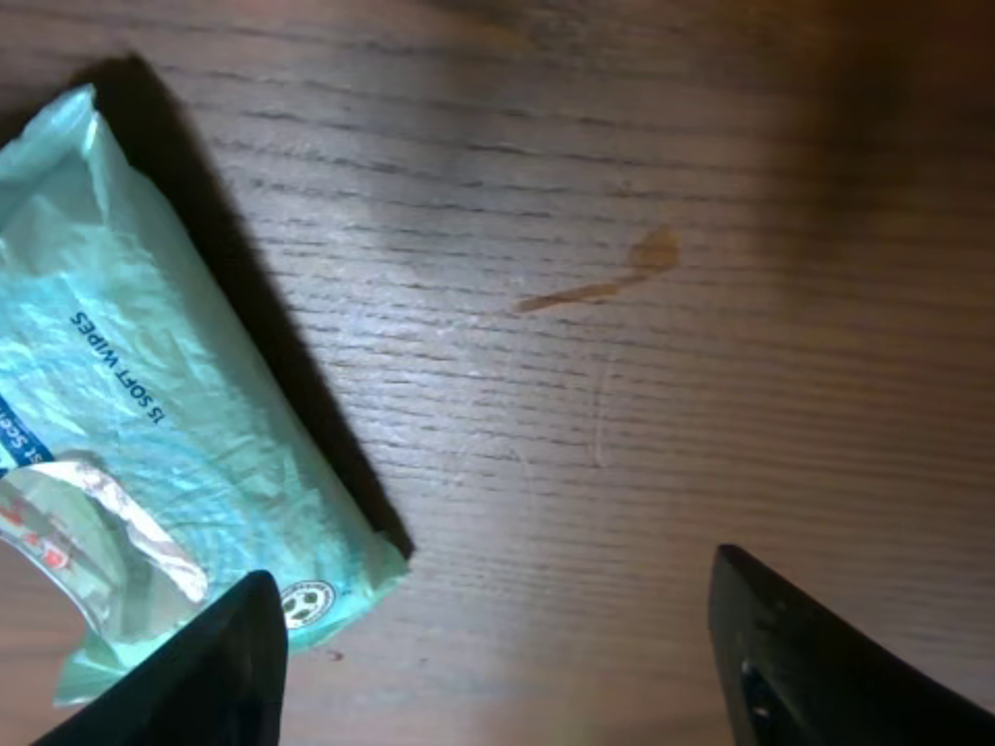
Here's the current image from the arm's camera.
- Given the gripper's current pointing direction, how far ahead of the fingertips is the teal tissue pack (cm)? A rough figure will do. Leave out the unit.
= 2
- Q: lateral offset of the teal tissue pack from the end effector's fingertips. Give it in cm. A rough figure will do.
= 6 left
